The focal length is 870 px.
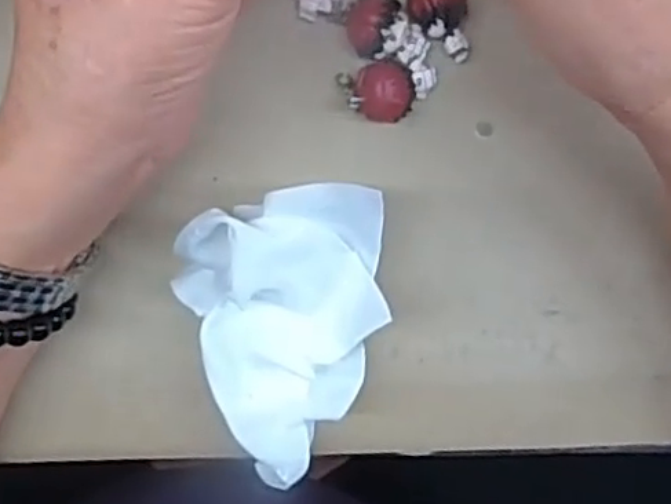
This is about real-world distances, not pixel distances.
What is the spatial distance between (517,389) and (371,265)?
0.079 meters

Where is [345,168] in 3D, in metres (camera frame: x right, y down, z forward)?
(0.003, -0.029, 0.305)

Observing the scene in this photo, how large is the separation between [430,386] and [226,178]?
103mm

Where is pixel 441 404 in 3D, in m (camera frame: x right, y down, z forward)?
(0.038, 0.055, 0.314)

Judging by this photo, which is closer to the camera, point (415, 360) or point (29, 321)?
point (29, 321)

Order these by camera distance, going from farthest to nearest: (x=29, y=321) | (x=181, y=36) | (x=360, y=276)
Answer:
1. (x=360, y=276)
2. (x=29, y=321)
3. (x=181, y=36)

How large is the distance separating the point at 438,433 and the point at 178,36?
0.177 meters

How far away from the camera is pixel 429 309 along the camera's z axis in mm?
308

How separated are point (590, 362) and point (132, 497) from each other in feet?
0.777

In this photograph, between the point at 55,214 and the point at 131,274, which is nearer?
the point at 55,214

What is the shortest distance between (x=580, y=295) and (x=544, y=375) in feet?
0.104

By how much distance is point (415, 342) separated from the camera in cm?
30.8

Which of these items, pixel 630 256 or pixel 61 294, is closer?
pixel 61 294

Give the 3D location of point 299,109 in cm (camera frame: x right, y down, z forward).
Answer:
(-1.2, -4.9, 30.0)

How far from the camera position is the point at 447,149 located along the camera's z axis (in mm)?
305

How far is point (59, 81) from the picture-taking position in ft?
0.684

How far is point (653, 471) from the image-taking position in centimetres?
45.9

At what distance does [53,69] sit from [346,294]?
0.118 m

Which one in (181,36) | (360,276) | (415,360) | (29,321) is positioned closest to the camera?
(181,36)

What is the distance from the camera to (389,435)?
1.039 feet

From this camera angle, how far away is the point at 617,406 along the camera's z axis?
32.3 cm

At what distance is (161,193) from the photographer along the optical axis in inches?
11.63

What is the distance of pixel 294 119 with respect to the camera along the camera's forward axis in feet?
0.985
